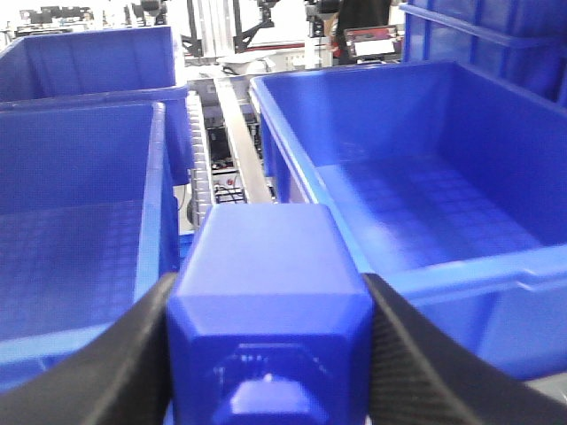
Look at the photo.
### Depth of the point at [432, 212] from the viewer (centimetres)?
63.5

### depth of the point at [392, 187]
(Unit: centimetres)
69.8

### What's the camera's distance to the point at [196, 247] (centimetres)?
10.8

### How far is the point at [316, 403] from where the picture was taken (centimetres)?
7.9

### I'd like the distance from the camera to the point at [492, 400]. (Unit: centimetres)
6.3

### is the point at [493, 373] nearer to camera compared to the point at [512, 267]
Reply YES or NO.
YES.

